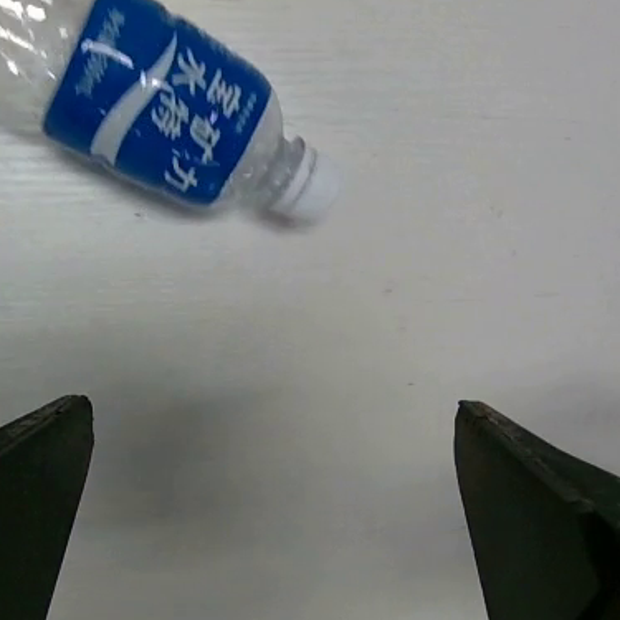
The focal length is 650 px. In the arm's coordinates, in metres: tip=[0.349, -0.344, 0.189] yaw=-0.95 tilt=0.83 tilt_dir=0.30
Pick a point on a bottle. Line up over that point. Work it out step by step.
Bottle: at (152, 118)
Where the gripper would land: (170, 336)
Offset right in the image ≈ -0.014 m
Offset up in the image ≈ 0.086 m
Image right, in the arm's axes = (cos(yaw), sin(yaw)) = (cos(-0.95), sin(-0.95)) = (0.582, -0.813)
Image up, in the arm's axes = (-sin(yaw), cos(yaw)) = (0.813, 0.582)
Move = offset right × image right + offset up × image up = -0.014 × (0.582, -0.813) + 0.086 × (0.813, 0.582) = (0.062, 0.061) m
Goal = tip + move = (0.349, -0.344) + (0.062, 0.061) = (0.411, -0.283) m
Distance to move = √(0.062² + 0.061²) = 0.087 m
Lined up to begin with (within 0.02 m)? 0.087 ≥ 0.02, so no
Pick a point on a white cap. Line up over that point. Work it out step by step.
White cap: at (311, 192)
Where the gripper would land: (170, 336)
Offset right in the image ≈ 0.060 m
Offset up in the image ≈ 0.067 m
Image right, in the arm's axes = (cos(yaw), sin(yaw)) = (cos(-0.95), sin(-0.95)) = (0.582, -0.813)
Image up, in the arm's axes = (-sin(yaw), cos(yaw)) = (0.813, 0.582)
Move = offset right × image right + offset up × image up = 0.060 × (0.582, -0.813) + 0.067 × (0.813, 0.582) = (0.089, -0.010) m
Goal = tip + move = (0.349, -0.344) + (0.089, -0.010) = (0.438, -0.354) m
Distance to move = √(0.089² + (-0.010)²) = 0.090 m
Lined up to begin with (within 0.02 m)? 0.090 ≥ 0.02, so no
